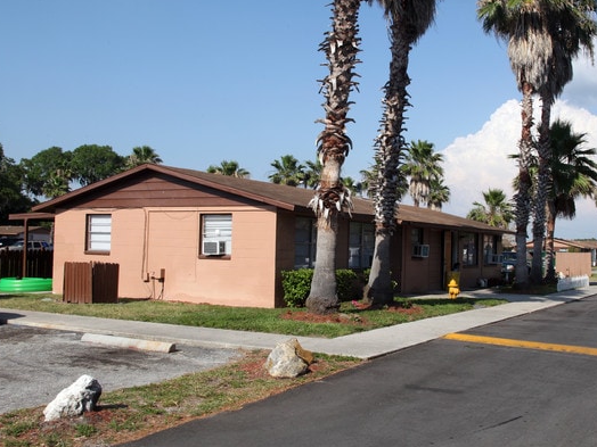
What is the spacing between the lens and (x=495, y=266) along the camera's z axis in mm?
32134

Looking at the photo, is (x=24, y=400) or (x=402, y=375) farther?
(x=402, y=375)

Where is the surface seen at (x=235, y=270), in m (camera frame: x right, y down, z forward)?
(-1.72, 1.27, 17.21)

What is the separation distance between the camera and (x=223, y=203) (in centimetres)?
1741

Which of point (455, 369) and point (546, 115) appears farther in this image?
point (546, 115)

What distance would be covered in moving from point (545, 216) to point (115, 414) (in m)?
25.6

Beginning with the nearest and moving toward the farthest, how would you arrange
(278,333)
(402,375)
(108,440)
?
(108,440)
(402,375)
(278,333)

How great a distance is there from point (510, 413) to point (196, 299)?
11983 mm

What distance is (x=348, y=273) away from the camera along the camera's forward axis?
18.4 metres

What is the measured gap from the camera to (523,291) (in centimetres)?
2621

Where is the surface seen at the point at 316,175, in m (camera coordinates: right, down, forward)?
(1.39, -3.76, 49.54)

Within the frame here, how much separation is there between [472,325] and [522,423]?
7785 mm

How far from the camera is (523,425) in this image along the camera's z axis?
6547 millimetres

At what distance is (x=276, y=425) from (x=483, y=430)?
82.2 inches

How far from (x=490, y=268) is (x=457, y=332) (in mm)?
19369

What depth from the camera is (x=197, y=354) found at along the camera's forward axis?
10372 millimetres

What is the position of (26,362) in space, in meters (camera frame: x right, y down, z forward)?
(-4.08, 2.09, 9.53)

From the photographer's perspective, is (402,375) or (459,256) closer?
(402,375)

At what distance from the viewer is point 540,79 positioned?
25.3 metres

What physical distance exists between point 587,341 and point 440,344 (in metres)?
3.09

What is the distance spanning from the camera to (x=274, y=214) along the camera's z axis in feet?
54.4

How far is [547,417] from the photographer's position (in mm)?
6859

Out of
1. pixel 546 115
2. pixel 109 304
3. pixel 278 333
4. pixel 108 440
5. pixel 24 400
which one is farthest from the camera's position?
pixel 546 115
